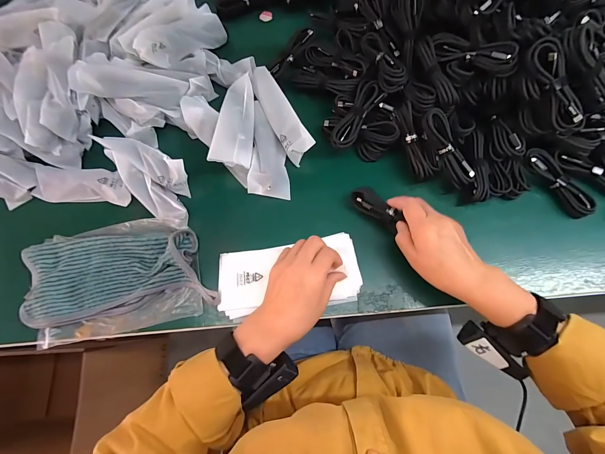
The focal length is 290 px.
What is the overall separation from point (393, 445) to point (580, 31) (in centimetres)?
46.2

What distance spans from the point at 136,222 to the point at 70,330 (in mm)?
156

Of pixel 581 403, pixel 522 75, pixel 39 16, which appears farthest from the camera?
pixel 39 16

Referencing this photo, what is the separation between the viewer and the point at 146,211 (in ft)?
1.324

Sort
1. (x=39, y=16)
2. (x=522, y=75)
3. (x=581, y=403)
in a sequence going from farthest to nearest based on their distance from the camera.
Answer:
(x=39, y=16)
(x=522, y=75)
(x=581, y=403)

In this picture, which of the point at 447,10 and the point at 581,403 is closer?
the point at 581,403

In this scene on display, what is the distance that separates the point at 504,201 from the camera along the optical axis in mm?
410

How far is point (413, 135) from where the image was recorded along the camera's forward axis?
0.392 m

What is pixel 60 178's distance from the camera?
41.0 centimetres

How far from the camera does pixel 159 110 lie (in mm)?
431

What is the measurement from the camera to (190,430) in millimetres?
269

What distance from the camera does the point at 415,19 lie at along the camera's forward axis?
0.399 m

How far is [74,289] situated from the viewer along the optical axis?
1.248 ft

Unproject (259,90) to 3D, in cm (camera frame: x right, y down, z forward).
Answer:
(-6.6, -21.0, 44.2)

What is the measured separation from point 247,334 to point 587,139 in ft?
1.653

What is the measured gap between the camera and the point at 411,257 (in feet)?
1.105

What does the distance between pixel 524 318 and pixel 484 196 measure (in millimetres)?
165

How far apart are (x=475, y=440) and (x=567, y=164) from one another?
40.0 cm

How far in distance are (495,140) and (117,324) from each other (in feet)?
1.844

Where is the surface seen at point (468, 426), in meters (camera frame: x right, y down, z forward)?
(0.125, 0.150, 0.217)

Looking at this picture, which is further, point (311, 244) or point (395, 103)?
point (395, 103)

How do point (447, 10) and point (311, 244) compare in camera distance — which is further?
point (447, 10)

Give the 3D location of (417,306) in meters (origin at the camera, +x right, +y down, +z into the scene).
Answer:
(0.147, 0.102, 0.370)
